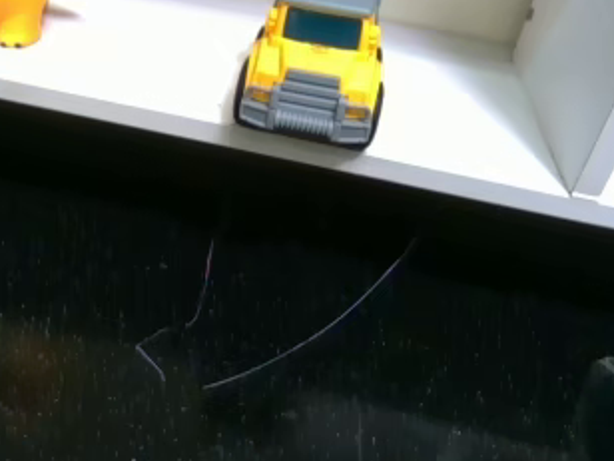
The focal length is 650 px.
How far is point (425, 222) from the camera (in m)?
0.419
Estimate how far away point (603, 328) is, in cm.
35.6
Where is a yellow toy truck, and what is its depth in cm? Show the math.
Location: (313, 64)
Endpoints: (260, 31), (381, 56)
Apparent span = √((381 − 260)² + (56 − 31)²) = 124 px
Physical span ≈ 5.2 cm
Depth = focal length × physical span / apparent span = 650 × 5.2 / 124 = 27.3 cm
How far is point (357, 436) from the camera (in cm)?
27.9
